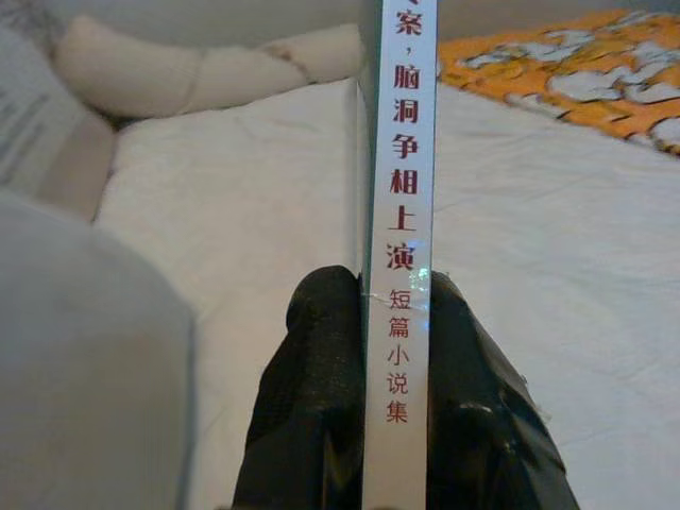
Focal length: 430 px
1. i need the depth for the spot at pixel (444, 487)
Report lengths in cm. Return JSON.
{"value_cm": 6.1}
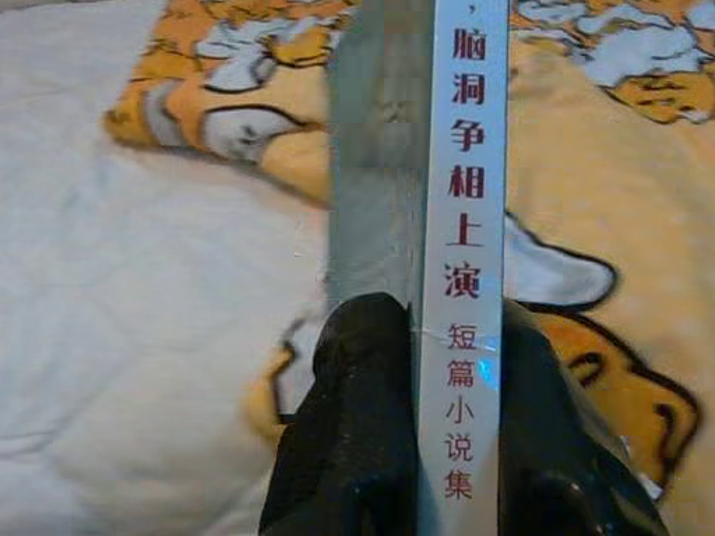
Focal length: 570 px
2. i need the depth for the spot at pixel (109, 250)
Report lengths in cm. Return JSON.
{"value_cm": 47.9}
